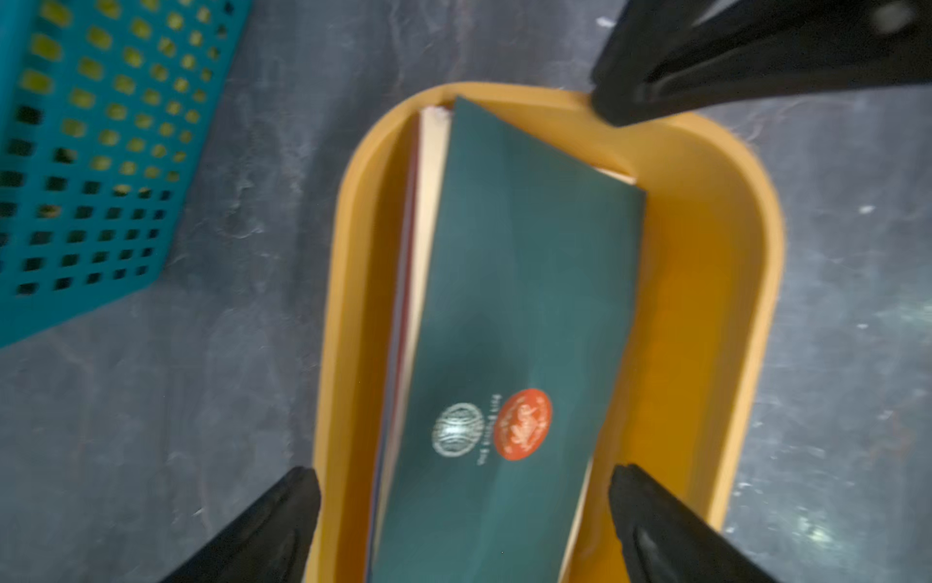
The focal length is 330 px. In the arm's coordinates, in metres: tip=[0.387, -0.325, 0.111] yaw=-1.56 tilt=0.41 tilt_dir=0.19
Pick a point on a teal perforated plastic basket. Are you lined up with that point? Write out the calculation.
Teal perforated plastic basket: pixel (85, 151)
Spot straight below the gripper: (468, 428)
Offset right in the image ≈ -0.155 m
Offset up in the image ≈ 0.102 m
Image right, in the arm's axes = (cos(yaw), sin(yaw)) = (cos(-1.56), sin(-1.56)) = (0.011, -1.000)
Image up, in the arm's axes = (-sin(yaw), cos(yaw)) = (1.000, 0.011)
Move = offset right · image right + offset up · image up = -0.155 · (0.011, -1.000) + 0.102 · (1.000, 0.011) = (0.100, 0.156) m
Goal = tip + move = (0.387, -0.325) + (0.100, 0.156) = (0.487, -0.169) m
Length of the move = √(0.100² + 0.156²) = 0.185 m
Lined up (within 0.02 m)? 0.185 ≥ 0.02, so no
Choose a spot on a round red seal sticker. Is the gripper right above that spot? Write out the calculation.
Round red seal sticker: pixel (523, 425)
Spot straight below the gripper: (468, 428)
Offset right in the image ≈ 0.022 m
Offset up in the image ≈ -0.003 m
Image right, in the arm's axes = (cos(yaw), sin(yaw)) = (cos(-1.56), sin(-1.56)) = (0.011, -1.000)
Image up, in the arm's axes = (-sin(yaw), cos(yaw)) = (1.000, 0.011)
Move = offset right · image right + offset up · image up = 0.022 · (0.011, -1.000) + (-0.003) · (1.000, 0.011) = (-0.003, -0.022) m
Goal = tip + move = (0.387, -0.325) + (-0.003, -0.022) = (0.384, -0.347) m
Length of the move = √((-0.003)² + (-0.022)²) = 0.022 m
Lined up (within 0.02 m)? 0.022 ≥ 0.02, so no
